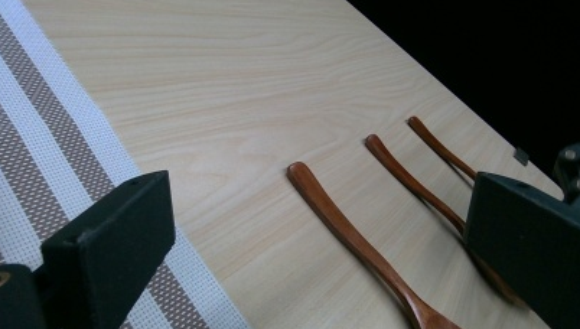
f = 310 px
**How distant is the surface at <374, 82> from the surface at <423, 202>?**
17.6 centimetres

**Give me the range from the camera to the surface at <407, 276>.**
19.9 centimetres

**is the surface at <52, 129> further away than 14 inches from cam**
No

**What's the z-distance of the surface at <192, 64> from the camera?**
23.8 centimetres

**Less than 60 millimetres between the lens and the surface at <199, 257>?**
No

